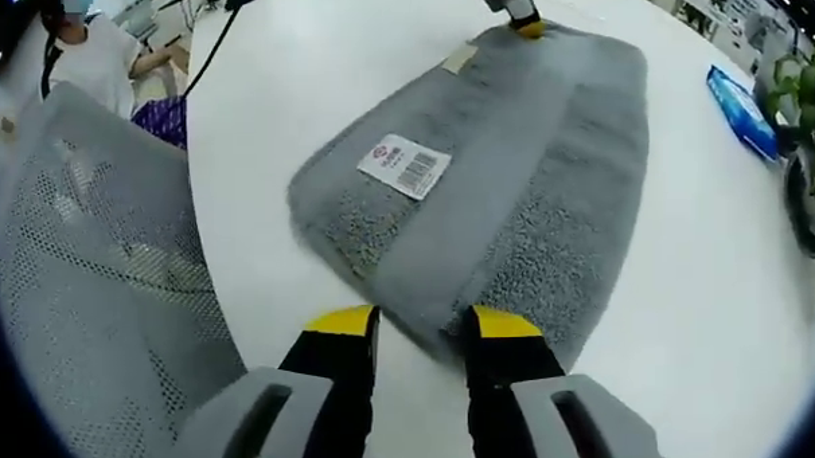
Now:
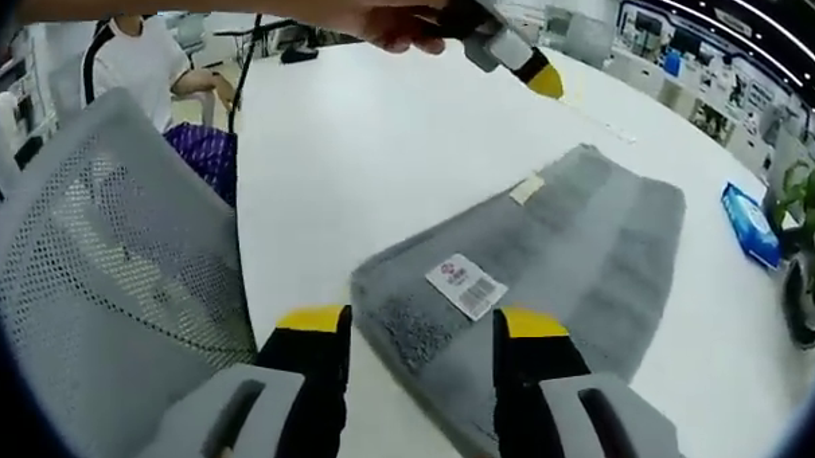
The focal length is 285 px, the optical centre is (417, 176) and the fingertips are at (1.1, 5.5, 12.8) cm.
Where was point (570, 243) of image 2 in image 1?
[520, 103]
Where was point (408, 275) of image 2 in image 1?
[341, 170]
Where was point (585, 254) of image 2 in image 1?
[539, 112]
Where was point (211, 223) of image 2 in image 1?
[169, 175]
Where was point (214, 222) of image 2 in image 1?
[171, 173]
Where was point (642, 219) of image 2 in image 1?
[600, 74]
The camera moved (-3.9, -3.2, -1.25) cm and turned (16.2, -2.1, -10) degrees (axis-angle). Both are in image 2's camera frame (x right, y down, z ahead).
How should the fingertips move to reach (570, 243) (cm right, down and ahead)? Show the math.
Same point in image 1: (520, 103)
Lens distortion: too large to triangulate
Depth by eye ~ 20.9 cm
Right of the camera ~ 12.8 cm
Down from the camera ~ 5.6 cm
Offset = (right, down, depth) - fingertips = (12.8, 5.6, 20.9) - (1.1, 5.5, 12.8) = (11.7, 0.1, 8.1) cm
Would the fingertips close on that exact spot? no
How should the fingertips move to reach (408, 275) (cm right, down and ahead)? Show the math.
Same point in image 1: (341, 170)
Lens distortion: small
Corrected for the turn = (341, 170) rotated by (-16.2, 2.1, 10) degrees = (345, 239)
Parallax in x = 345 - 408 = -63 px
Pixels from centre = 345 - 417 = -72 px
Depth = (focal length * move right - pixels from centre * move ahead) / parallax = (285 * (-3.9) - (-72) * (-1.25)) / (-63) = (-1111.5 - 90) / (-63) = -1201.5 / (-63) = 19.1 cm
Right of the camera ~ -0.6 cm
Down from the camera ~ 6.9 cm
Offset = (right, down, depth) - fingertips = (-0.6, 6.9, 19.1) - (1.1, 5.5, 12.8) = (-1.7, 1.4, 6.3) cm
Would the fingertips close on that exact spot? no
